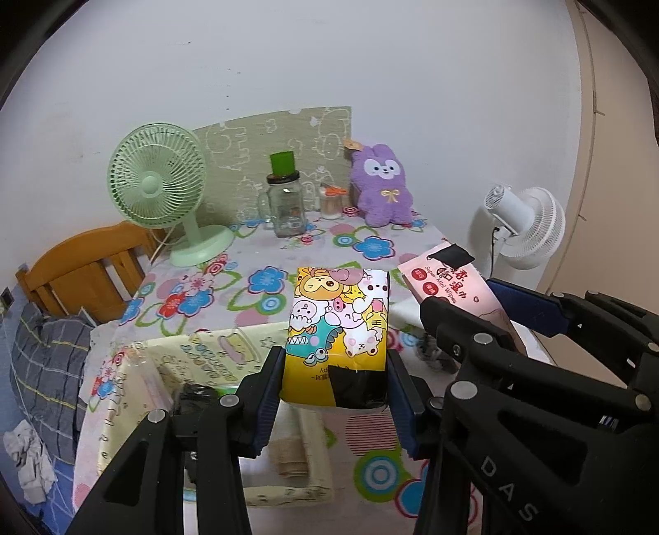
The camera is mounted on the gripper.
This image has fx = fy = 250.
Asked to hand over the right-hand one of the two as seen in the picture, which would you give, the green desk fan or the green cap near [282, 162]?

The green cap.

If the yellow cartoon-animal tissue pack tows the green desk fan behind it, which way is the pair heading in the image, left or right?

Right.

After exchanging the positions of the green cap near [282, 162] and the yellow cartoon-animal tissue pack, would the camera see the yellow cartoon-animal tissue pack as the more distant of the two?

Yes.

